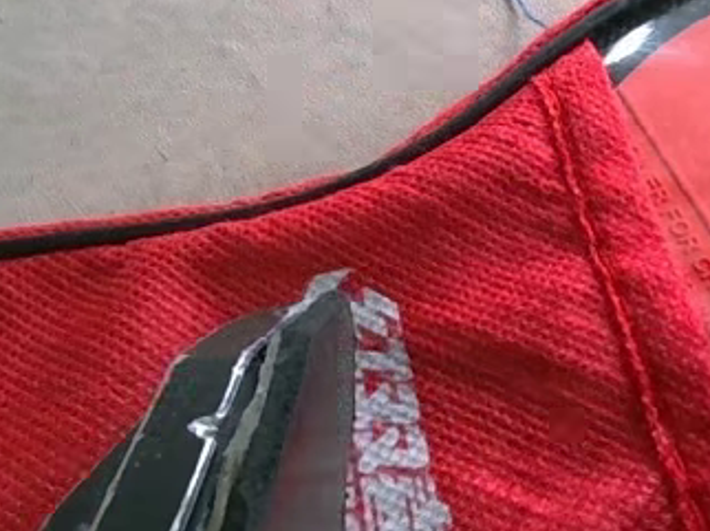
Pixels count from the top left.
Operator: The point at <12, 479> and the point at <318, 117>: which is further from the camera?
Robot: the point at <318, 117>
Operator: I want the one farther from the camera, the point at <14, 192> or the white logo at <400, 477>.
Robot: the point at <14, 192>
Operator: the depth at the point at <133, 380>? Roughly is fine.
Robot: 108 mm
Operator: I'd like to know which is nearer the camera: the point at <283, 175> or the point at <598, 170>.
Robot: the point at <598, 170>
